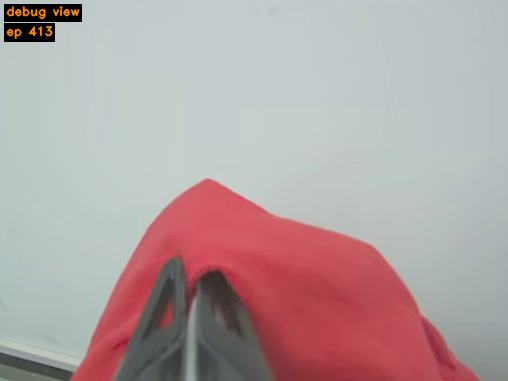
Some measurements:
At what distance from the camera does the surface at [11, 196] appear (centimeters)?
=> 60.3
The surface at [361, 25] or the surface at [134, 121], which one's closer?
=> surface at [361, 25]
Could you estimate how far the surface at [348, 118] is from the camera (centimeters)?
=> 45.5
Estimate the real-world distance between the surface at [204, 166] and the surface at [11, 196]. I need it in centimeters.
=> 30.4
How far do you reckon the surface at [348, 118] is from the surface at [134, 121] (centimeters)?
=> 23.1
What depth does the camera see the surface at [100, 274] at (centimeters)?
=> 61.3
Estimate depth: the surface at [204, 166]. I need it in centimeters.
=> 51.0
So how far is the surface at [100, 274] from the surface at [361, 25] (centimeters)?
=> 44.5
